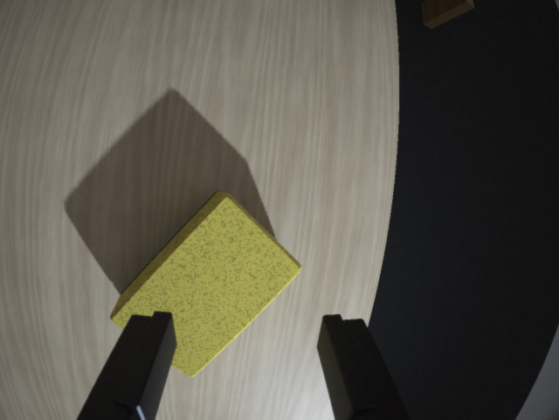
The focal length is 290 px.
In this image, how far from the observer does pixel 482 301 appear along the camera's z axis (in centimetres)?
140.4

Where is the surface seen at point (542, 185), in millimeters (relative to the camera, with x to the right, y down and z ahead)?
(2077, -182, 1626)

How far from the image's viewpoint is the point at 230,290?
0.149 meters

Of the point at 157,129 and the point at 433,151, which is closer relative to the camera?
the point at 157,129

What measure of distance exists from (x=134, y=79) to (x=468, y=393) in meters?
2.525

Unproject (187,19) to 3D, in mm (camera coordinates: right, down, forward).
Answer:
(-58, -128, 159)

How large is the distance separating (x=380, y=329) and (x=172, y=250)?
1.204 meters

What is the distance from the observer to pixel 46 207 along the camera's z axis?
14.1cm

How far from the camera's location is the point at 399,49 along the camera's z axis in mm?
1040

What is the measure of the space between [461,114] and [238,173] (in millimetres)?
1445

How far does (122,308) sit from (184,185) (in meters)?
0.081

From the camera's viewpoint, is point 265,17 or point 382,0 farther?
point 382,0

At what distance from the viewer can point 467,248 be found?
1280 mm

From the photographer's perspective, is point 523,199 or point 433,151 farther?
point 523,199

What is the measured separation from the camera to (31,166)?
0.135 m

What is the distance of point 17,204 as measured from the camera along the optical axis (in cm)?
13.3

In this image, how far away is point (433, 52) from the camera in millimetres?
1112
